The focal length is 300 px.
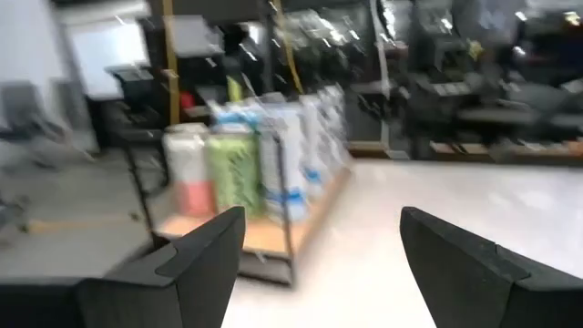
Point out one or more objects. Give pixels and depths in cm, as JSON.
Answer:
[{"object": "shelf", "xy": [274, 231], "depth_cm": 36.4}]

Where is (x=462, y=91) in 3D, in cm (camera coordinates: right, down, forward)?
(30.3, -13.6, 52.7)

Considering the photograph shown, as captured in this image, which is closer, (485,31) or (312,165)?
(312,165)

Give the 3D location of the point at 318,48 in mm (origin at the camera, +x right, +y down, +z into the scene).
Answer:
(271, -1326, 3299)

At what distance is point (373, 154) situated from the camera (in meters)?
0.759

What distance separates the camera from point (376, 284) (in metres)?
0.331

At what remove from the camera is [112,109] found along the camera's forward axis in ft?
12.871

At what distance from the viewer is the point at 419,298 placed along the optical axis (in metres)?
0.307

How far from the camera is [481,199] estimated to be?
50.5cm

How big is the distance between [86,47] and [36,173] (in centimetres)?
171.4

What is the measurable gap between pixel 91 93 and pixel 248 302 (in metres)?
4.562

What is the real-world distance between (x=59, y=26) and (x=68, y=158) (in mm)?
1667

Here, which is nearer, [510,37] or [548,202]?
[548,202]

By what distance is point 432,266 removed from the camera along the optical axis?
8.5cm

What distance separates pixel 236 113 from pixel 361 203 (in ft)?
0.868

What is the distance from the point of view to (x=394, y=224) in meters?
0.450

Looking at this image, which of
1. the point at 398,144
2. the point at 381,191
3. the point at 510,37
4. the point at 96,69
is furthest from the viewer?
the point at 96,69

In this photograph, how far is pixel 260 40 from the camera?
337.8 cm
